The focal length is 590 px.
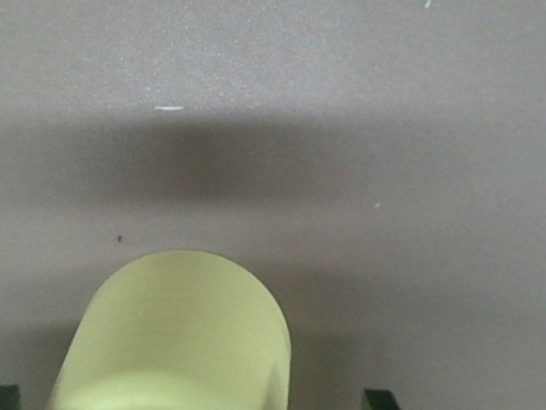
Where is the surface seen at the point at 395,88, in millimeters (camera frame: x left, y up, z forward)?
(-41, 39, 201)

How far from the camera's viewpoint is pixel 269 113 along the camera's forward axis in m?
0.199

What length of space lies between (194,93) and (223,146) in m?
0.020

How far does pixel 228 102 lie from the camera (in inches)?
7.78

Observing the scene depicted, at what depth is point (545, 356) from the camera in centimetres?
21.8

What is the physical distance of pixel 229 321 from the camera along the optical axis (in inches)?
6.38

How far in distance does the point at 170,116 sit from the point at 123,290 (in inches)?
2.41

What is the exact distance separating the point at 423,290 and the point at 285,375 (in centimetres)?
6.4

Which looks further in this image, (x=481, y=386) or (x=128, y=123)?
(x=481, y=386)

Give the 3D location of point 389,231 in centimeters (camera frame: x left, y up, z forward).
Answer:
(-4.0, -0.9, 20.8)

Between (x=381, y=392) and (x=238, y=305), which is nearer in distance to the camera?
(x=381, y=392)

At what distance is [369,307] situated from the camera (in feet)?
0.693

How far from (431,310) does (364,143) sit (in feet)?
0.211

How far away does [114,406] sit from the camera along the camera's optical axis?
122 mm

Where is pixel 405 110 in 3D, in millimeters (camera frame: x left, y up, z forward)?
(-45, 32, 202)

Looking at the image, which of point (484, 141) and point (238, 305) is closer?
point (238, 305)

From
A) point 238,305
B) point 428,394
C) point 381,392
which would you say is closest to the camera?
point 381,392

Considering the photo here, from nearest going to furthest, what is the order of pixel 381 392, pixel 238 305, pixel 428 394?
1. pixel 381 392
2. pixel 238 305
3. pixel 428 394

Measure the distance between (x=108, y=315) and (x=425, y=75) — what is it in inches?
5.06

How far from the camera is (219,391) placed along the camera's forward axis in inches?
5.06

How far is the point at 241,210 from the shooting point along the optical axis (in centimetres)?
20.3

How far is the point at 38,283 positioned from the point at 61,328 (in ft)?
0.060

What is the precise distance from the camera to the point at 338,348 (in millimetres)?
213
